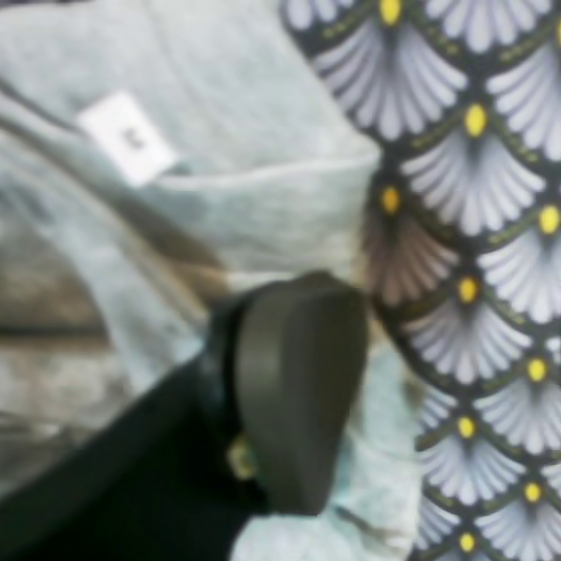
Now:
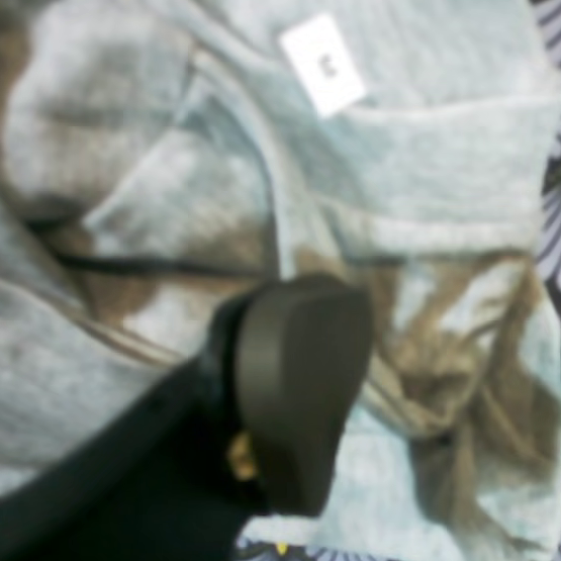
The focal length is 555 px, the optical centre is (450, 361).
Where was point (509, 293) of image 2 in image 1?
hidden
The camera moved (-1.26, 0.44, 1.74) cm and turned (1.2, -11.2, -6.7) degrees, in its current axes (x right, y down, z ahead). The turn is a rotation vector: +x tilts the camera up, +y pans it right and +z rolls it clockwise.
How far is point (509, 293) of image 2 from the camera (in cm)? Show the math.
Same point in image 1: hidden, so can't triangulate
Depth ≈ 13.2 cm
